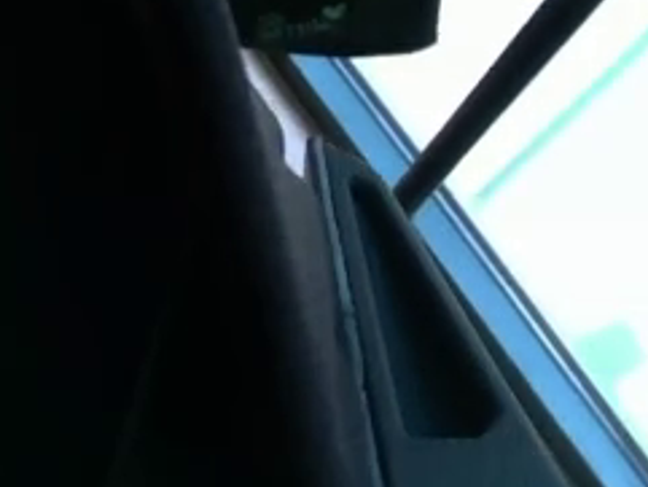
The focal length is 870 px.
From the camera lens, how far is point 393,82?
1496 mm

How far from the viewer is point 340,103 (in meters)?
1.461

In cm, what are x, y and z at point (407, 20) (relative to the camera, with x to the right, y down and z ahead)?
(6.8, -18.4, 71.9)

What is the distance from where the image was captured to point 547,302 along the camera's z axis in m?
1.472

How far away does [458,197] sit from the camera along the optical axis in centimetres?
150.1

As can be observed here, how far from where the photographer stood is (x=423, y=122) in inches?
58.33

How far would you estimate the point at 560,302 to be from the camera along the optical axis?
1.471 meters

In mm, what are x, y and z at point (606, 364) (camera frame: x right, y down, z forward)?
(445, 191, 1436)

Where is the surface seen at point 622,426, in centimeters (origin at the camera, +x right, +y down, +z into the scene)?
(46.3, 28.5, 142.1)

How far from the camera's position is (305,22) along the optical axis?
728 millimetres

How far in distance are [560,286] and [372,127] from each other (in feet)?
1.327

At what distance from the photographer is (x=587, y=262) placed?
1384 millimetres

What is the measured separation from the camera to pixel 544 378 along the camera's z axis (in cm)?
141.6
